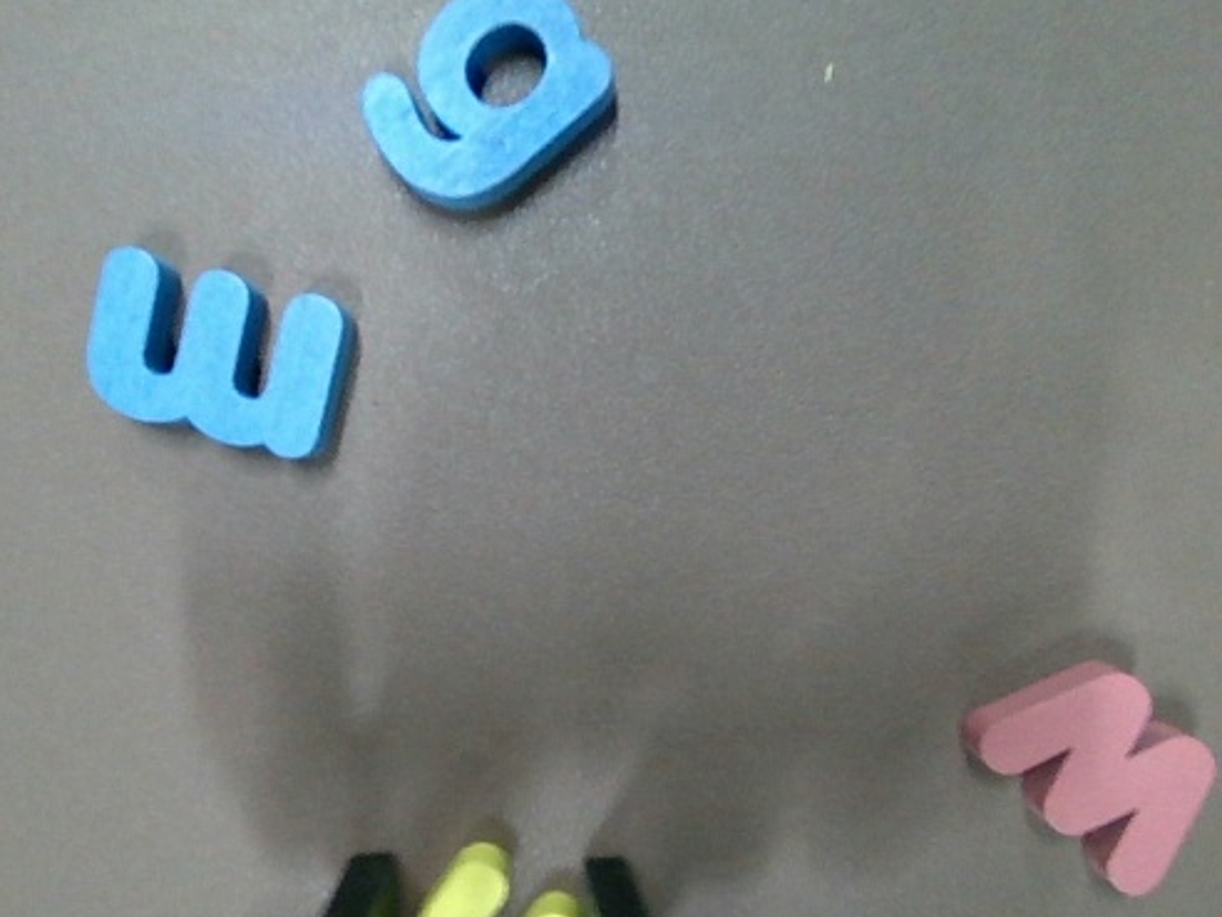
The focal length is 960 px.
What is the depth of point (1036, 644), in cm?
15.0
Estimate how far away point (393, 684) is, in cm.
15.5
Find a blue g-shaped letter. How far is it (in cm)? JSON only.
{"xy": [490, 150], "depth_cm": 13.5}
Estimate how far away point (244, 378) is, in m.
0.144
